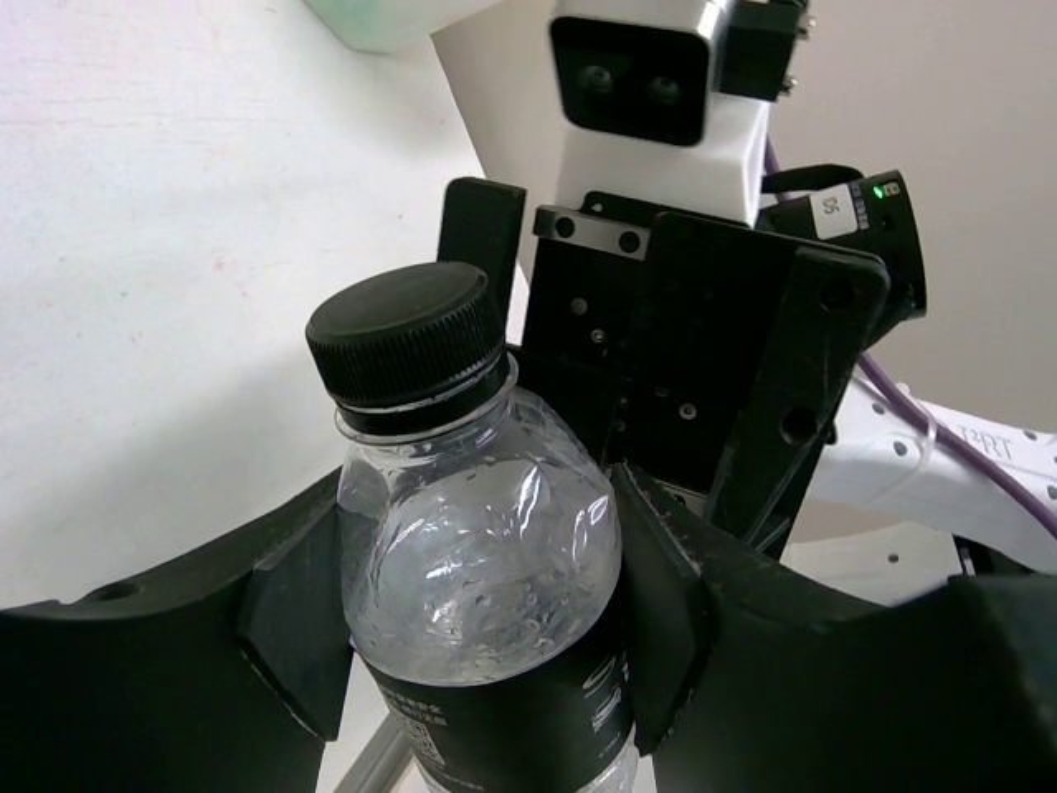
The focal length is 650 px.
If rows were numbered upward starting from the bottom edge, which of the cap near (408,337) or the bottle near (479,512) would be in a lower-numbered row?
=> the bottle
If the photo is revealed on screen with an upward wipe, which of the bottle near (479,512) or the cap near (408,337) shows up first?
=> the bottle
